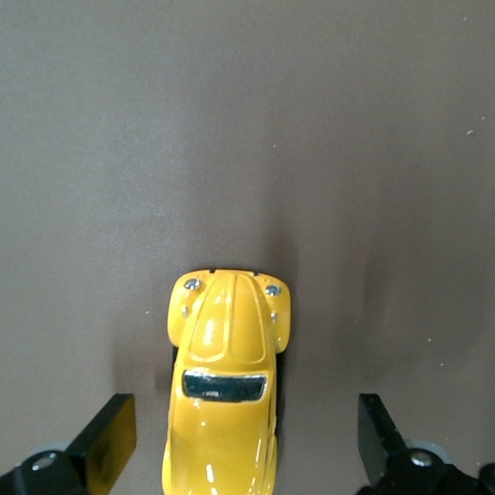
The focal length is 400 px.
The car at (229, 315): lateral and vertical shift needed to align the TCP (millimetres)? Just the number. Count left and up as positive.
Answer:
[+5, +40]
